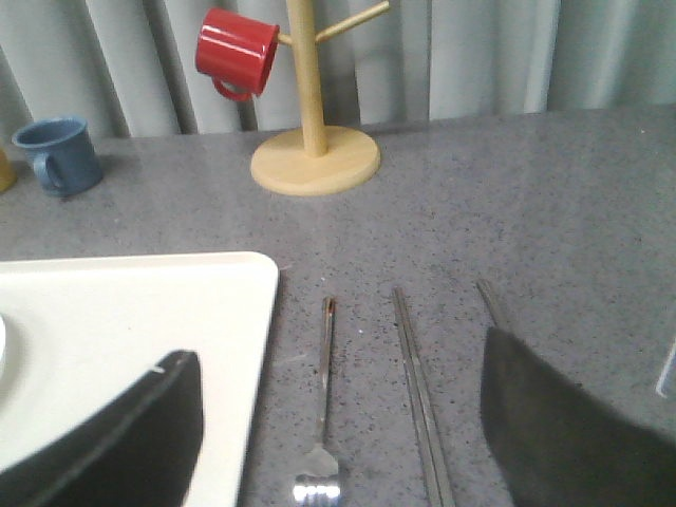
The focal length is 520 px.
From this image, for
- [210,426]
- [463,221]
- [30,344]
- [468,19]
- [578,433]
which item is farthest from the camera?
[468,19]

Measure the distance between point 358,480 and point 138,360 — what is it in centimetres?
18.2

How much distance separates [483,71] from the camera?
0.638 m

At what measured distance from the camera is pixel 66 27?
62.9 cm

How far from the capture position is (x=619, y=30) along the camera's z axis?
60.8cm

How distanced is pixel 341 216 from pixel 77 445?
1.438ft

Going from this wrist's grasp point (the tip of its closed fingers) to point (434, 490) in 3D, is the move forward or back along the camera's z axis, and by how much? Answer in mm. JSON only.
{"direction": "forward", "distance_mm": 175}

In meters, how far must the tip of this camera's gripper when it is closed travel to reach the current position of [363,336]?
0.271

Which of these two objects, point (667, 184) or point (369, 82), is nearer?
point (667, 184)

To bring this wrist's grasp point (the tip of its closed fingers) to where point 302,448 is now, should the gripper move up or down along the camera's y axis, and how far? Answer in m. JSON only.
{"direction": "down", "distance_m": 0.094}

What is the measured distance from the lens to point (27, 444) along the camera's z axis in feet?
1.091

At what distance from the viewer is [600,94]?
2.151 feet

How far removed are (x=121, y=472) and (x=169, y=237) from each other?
445 millimetres

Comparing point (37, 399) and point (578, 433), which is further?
point (37, 399)

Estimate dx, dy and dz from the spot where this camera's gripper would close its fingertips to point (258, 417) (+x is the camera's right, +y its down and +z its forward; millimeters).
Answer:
(-52, 82, 220)

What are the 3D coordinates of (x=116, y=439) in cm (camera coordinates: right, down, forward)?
(-3.2, 3.0, 7.8)

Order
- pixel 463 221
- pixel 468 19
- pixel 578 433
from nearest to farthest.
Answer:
pixel 578 433 → pixel 463 221 → pixel 468 19

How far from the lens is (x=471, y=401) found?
33.4 cm

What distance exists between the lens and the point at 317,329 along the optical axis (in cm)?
39.3

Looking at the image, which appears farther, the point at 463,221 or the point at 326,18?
the point at 326,18

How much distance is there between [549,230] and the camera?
46.5 centimetres

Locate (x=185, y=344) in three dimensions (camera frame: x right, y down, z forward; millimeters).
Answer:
(-111, 77, 388)

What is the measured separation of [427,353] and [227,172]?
1.097 ft

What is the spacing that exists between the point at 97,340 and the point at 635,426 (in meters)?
0.394

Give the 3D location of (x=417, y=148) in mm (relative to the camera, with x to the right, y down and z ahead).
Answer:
(97, -108, 606)

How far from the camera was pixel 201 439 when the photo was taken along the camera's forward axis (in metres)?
0.115

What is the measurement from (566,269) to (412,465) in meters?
0.215
